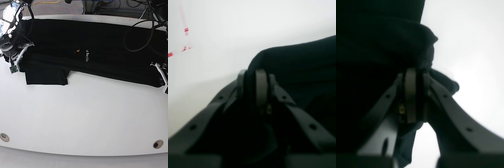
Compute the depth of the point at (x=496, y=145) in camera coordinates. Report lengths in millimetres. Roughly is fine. approximately 48 millimetres
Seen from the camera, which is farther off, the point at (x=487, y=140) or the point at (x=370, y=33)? the point at (x=370, y=33)
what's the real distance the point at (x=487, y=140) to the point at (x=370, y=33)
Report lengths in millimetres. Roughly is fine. approximately 156 millimetres
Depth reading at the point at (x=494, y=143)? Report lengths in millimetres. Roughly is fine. approximately 49 millimetres
